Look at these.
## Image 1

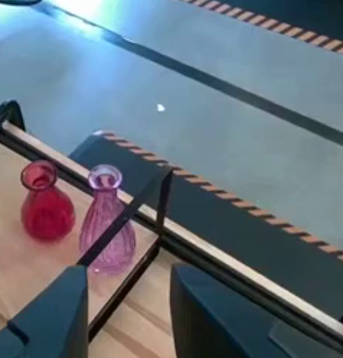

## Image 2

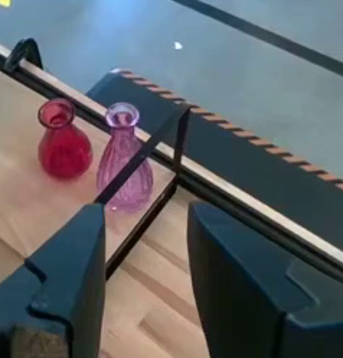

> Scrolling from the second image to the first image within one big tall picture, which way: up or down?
up
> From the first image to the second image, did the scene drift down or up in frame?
up
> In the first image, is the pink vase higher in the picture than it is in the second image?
no
